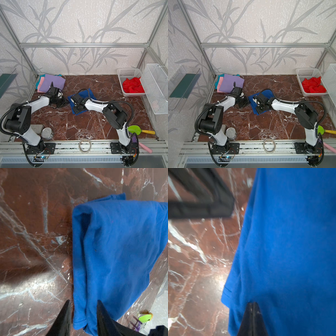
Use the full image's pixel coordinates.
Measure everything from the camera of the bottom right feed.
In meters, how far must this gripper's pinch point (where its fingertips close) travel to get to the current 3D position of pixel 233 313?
0.04

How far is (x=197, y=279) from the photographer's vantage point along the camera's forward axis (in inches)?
5.34

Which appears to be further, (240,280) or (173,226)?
(173,226)

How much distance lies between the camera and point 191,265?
0.14m

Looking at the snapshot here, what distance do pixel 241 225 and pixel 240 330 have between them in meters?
0.10

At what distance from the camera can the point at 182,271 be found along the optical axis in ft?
0.46

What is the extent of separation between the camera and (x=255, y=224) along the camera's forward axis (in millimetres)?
110

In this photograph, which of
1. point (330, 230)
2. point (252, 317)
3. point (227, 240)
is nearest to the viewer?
point (252, 317)

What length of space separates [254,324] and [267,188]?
12.5 centimetres

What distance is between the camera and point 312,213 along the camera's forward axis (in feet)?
0.34

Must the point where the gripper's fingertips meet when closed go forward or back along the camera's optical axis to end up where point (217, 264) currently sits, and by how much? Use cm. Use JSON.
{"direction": "forward", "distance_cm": 3.6}

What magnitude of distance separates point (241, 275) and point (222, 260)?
1.43 inches

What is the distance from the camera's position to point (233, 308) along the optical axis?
11.3 cm

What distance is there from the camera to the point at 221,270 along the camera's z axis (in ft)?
0.42

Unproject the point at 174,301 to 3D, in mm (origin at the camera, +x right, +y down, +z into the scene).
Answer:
(-117, 70, 142)

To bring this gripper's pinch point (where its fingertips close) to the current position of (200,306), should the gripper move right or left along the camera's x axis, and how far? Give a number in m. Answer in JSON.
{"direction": "left", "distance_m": 0.073}

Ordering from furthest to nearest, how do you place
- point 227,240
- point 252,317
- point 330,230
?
1. point 227,240
2. point 330,230
3. point 252,317

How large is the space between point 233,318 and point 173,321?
10.4 cm

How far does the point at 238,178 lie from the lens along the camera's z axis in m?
0.13

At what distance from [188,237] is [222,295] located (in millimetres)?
93

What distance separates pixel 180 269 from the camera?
0.14 metres

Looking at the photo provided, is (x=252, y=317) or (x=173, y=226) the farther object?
(x=173, y=226)

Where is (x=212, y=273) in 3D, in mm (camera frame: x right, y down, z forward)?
(-55, 28, 131)

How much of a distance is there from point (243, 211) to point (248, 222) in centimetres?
2.0

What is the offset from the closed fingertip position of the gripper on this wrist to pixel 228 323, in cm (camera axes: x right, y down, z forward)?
(-3.1, 3.9, 3.3)

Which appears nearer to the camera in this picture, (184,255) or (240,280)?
(240,280)

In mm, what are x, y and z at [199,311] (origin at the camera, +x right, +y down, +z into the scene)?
(-76, 79, 135)
